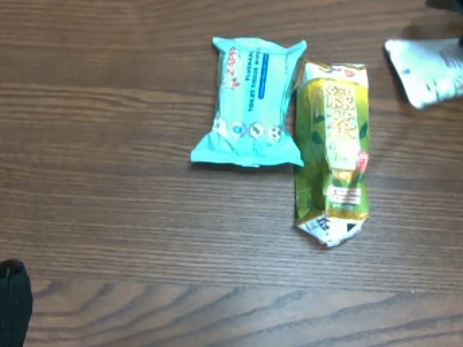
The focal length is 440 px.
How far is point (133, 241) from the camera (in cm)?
33.4
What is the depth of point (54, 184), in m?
0.349
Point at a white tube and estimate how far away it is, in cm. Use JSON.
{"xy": [442, 70], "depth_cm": 38.9}
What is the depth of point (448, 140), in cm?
37.7
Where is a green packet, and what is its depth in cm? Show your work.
Pixel: (330, 125)
Edge pixels: (332, 65), (332, 245)
Size in the image = 245 − 65 = 180 px
Actual size ≈ 14.0 cm
Depth = focal length × actual size ÷ size in the image = 440 × 14.0 ÷ 180 = 34.2 cm
